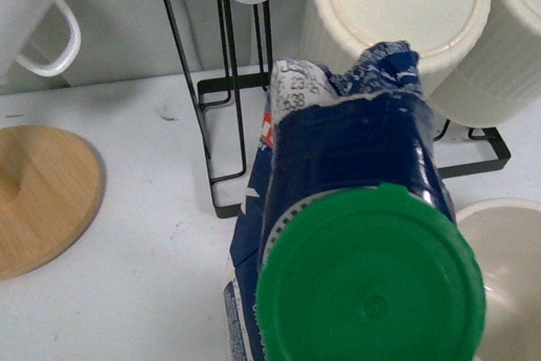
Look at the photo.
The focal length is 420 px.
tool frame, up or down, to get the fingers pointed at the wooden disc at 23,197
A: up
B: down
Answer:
B: down
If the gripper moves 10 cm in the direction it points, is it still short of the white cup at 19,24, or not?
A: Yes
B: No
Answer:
A: Yes
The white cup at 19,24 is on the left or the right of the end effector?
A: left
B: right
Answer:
A: left
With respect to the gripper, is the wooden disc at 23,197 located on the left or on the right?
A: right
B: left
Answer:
B: left
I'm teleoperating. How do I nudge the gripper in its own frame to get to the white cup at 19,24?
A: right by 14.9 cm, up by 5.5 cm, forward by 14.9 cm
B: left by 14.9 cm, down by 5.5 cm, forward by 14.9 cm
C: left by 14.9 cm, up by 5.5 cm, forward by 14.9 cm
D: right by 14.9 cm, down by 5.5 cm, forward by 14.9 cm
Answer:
C: left by 14.9 cm, up by 5.5 cm, forward by 14.9 cm
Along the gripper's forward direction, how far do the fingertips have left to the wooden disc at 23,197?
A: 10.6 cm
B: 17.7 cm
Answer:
B: 17.7 cm
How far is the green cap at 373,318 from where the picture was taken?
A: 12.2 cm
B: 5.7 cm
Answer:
B: 5.7 cm
